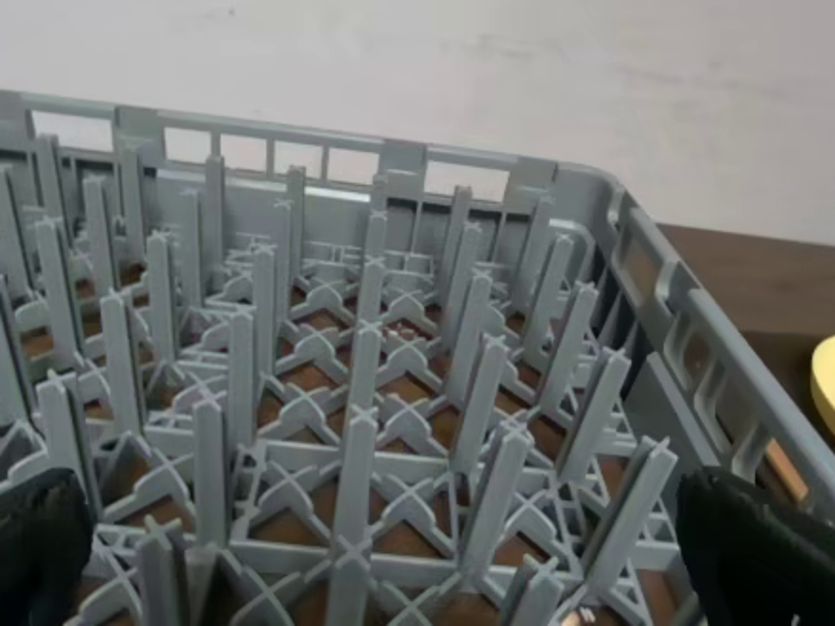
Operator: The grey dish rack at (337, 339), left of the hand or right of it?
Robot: I'm going with left.
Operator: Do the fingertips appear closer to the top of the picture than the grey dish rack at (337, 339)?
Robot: No.
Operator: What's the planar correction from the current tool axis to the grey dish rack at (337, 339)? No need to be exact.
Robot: Shift 24 mm left and 124 mm down.
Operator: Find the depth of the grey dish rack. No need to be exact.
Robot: Approximately 377 mm.
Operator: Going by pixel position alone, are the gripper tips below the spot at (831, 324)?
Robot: Yes.
